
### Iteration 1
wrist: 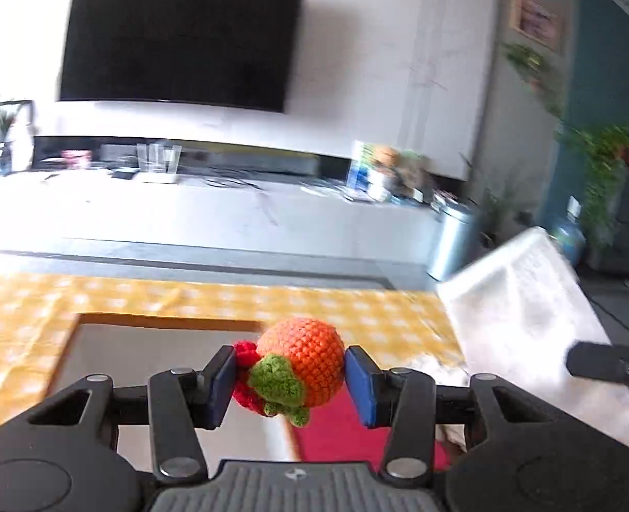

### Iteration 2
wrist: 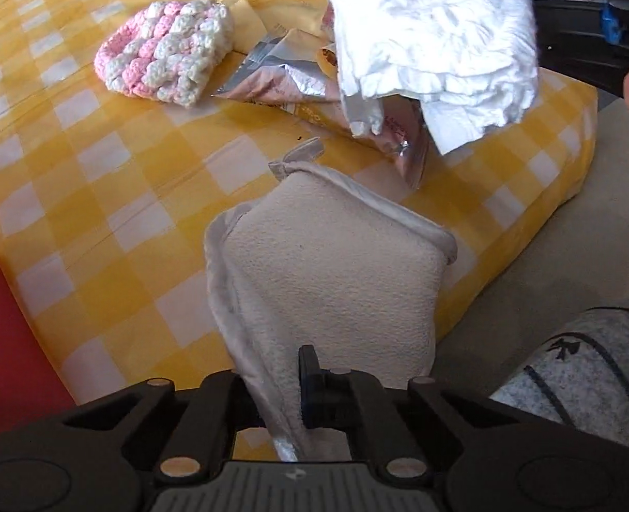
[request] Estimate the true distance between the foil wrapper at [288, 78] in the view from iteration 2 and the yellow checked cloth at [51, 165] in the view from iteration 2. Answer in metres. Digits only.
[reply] 0.15
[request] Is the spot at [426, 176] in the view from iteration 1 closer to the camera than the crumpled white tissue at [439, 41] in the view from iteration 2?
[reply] no

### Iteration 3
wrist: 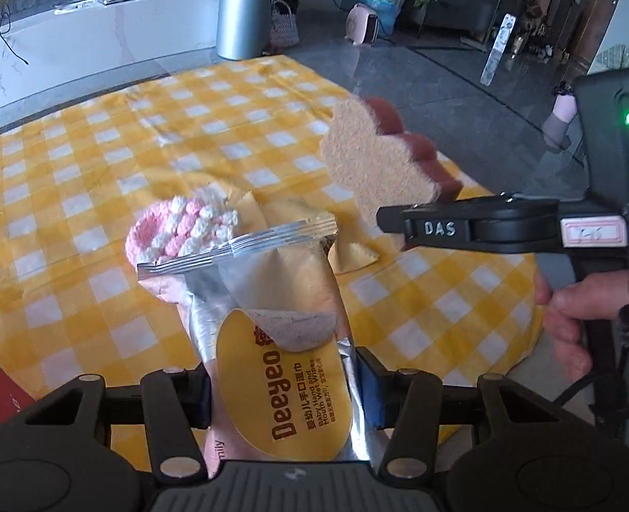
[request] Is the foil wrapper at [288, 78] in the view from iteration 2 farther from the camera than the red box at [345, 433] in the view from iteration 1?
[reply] no
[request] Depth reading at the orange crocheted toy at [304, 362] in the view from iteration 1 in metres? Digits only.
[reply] 0.14
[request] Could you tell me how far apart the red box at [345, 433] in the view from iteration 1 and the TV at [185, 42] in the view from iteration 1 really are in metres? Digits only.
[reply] 1.79
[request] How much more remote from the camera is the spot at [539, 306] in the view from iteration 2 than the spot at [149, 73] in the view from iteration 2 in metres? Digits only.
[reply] 0.04
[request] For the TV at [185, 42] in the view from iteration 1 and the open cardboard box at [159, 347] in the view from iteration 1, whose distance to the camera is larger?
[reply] TV
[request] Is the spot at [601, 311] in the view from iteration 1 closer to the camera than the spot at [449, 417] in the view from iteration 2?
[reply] no
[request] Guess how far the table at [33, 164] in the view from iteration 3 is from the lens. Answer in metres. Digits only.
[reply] 0.34
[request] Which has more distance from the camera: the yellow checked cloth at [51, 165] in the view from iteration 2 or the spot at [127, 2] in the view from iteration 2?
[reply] spot at [127, 2] in the view from iteration 2
